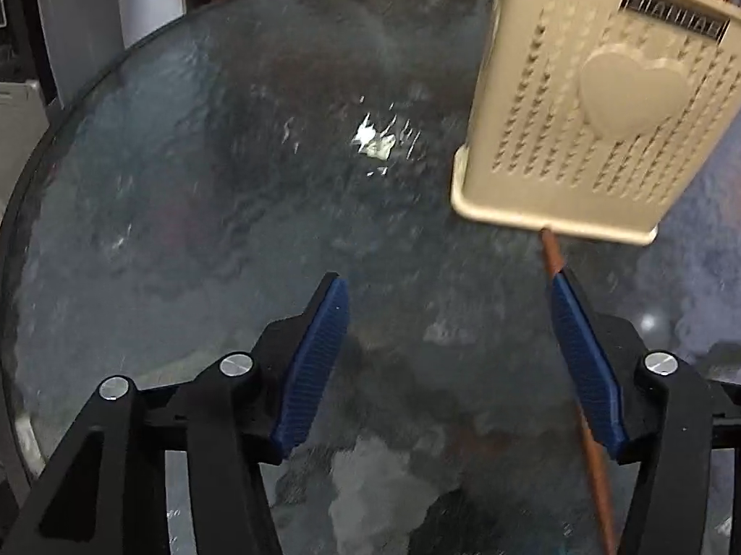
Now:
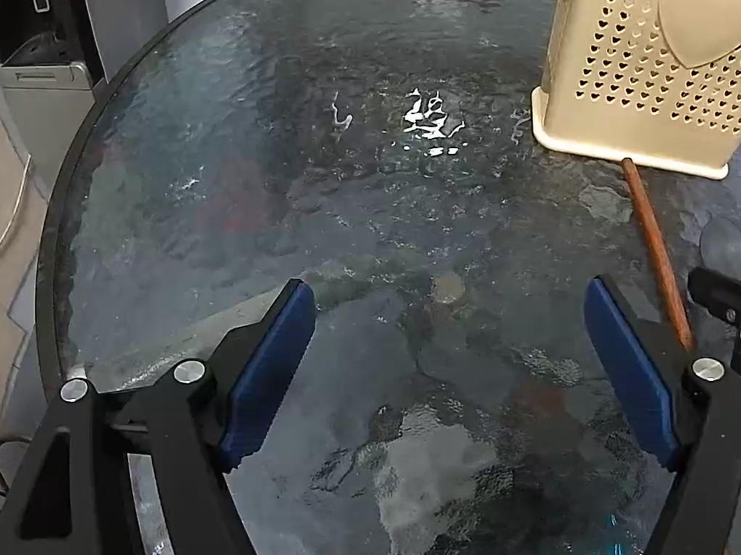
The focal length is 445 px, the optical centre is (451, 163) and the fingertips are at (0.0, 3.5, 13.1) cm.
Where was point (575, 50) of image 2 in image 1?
[491, 123]
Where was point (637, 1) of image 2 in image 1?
[555, 77]
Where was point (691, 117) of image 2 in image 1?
[614, 187]
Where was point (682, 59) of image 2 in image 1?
[604, 132]
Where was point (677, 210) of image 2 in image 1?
[598, 277]
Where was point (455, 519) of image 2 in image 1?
[407, 538]
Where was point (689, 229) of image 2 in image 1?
[609, 296]
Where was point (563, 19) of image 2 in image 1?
[481, 90]
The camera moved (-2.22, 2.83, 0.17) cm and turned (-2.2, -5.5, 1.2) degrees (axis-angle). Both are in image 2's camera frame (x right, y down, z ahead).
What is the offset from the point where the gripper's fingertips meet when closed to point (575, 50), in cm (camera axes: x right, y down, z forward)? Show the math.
In image 1: (491, 123)
Lens distortion: too large to triangulate
Depth ~ 20.8 cm
Right of the camera ~ 6.1 cm
Down from the camera ~ -5.6 cm
From the fingertips = (right, down, depth) - fingertips = (6.1, -5.6, 20.8) - (0.0, 3.5, 13.1) = (6.1, -9.1, 7.7) cm
If I closed now, would that point be between the fingertips? no
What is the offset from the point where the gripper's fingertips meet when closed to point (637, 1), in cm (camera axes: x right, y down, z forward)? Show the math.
In image 1: (555, 77)
Lens distortion: too large to triangulate
Depth ~ 18.2 cm
Right of the camera ~ 8.5 cm
Down from the camera ~ -7.4 cm
From the fingertips = (right, down, depth) - fingertips = (8.5, -7.4, 18.2) - (0.0, 3.5, 13.1) = (8.5, -10.9, 5.1) cm
If I closed now, would that point be between the fingertips? no
